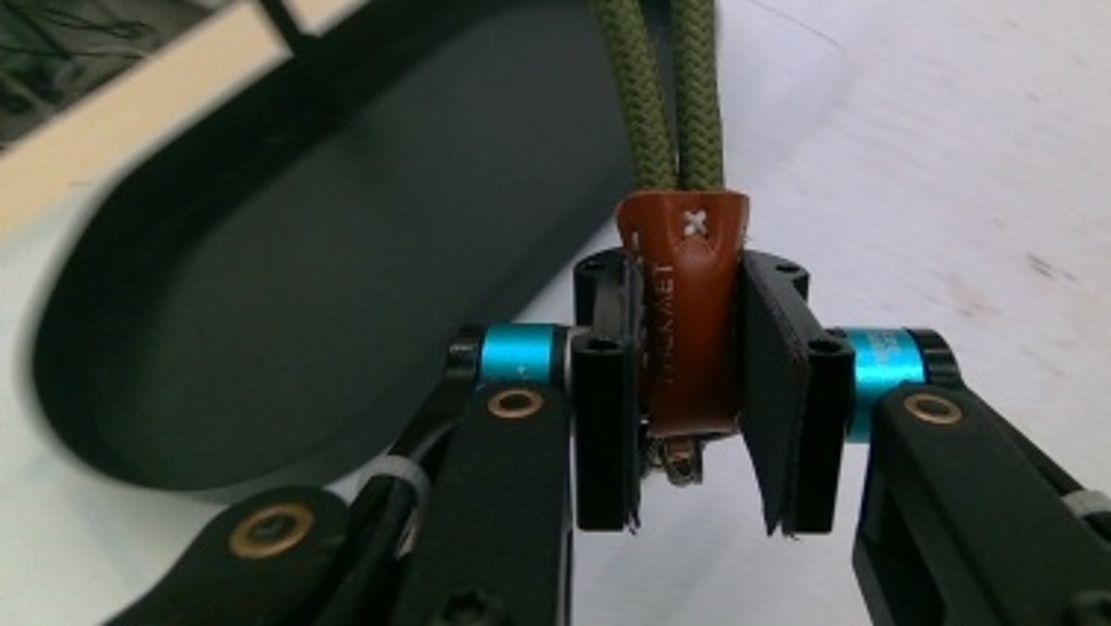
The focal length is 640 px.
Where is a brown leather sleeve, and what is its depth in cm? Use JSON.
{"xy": [680, 227], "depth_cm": 8.5}
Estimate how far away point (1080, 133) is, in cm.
25.7
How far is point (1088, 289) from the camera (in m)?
0.224
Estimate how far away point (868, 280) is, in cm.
23.2
